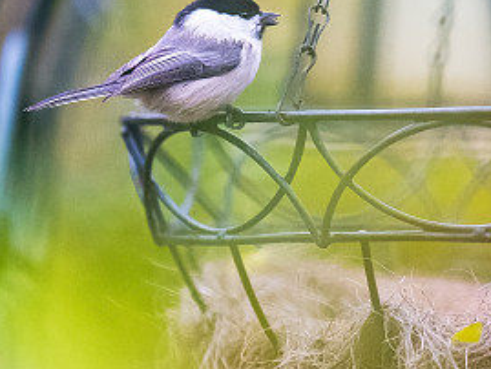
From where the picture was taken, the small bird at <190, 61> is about 72.3 centimetres away.
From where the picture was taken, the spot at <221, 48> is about 73.3 centimetres away.
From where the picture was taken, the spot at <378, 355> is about 69.1 centimetres away.
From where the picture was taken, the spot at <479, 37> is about 116.9 centimetres away.
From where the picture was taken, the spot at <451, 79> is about 116.5 centimetres away.
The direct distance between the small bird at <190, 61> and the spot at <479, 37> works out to 46.9 centimetres.
